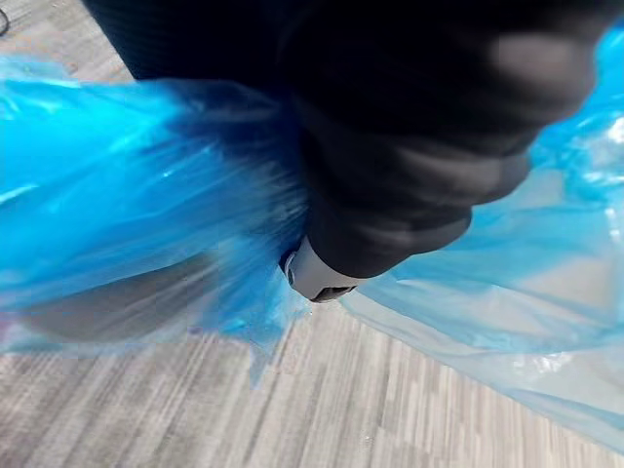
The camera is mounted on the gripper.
* **viewer distance to the spot at pixel (x=280, y=446):** 0.603 m
* **viewer distance to the spot at pixel (x=31, y=191):** 0.118 m
* **viewer distance to the spot at pixel (x=445, y=154):** 0.068 m
